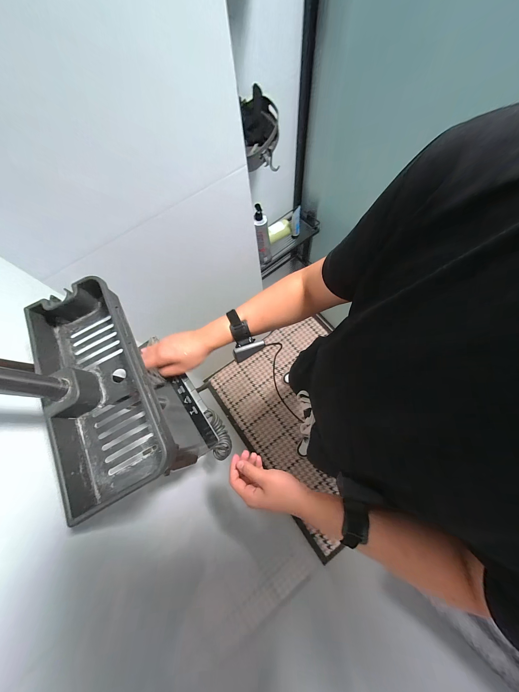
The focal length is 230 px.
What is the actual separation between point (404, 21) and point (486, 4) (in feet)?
0.575

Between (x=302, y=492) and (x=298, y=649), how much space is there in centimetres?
70.7

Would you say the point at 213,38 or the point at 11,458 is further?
the point at 213,38

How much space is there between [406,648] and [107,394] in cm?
110.5

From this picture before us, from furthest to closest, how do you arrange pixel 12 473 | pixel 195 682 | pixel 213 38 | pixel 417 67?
pixel 195 682, pixel 417 67, pixel 213 38, pixel 12 473

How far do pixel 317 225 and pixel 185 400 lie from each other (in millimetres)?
1013

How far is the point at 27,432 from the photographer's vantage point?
0.266 metres

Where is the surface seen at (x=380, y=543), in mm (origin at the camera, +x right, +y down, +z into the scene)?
(176, 288, 335)

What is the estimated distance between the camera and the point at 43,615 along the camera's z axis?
7.46 inches

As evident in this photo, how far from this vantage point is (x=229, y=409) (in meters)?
1.504

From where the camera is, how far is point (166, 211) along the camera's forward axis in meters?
0.601

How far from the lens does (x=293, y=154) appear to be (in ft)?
3.743

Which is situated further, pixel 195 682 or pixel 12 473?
pixel 195 682

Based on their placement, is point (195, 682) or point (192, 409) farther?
point (195, 682)

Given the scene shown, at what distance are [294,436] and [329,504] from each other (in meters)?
1.082

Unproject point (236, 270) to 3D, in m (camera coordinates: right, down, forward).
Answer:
(-0.089, -0.291, 0.880)

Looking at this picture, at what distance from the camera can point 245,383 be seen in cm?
155.9

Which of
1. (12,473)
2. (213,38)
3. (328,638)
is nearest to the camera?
(12,473)

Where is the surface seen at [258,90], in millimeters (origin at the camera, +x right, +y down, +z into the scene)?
(-4, -741, 666)

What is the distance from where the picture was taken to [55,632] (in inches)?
7.38

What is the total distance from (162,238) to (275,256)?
54.4 cm

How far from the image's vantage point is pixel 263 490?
15.50 inches

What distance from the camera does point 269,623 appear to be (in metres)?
0.768
